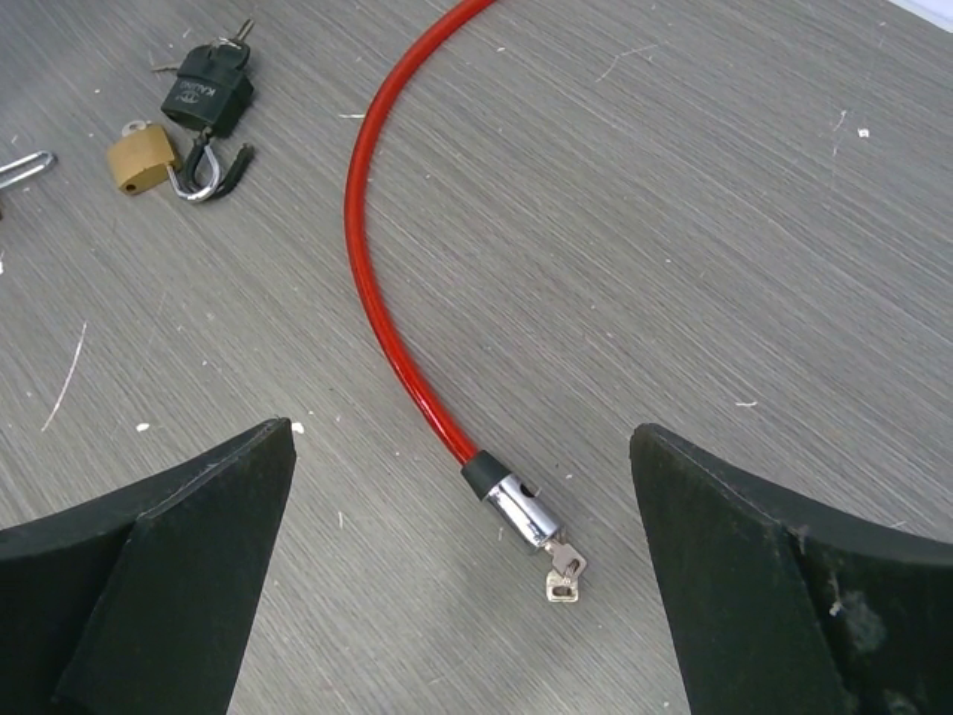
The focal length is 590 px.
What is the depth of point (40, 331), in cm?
41.5
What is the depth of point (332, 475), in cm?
35.6
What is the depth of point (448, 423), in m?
0.349
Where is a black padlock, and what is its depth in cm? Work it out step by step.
Pixel: (210, 97)
Edges: (179, 68), (250, 100)
Apparent span = √((250 − 179)² + (100 − 68)²) = 78 px
Physical span ≈ 5.8 cm
Depth = focal length × physical span ÷ apparent span = 590 × 5.8 ÷ 78 = 43.9 cm
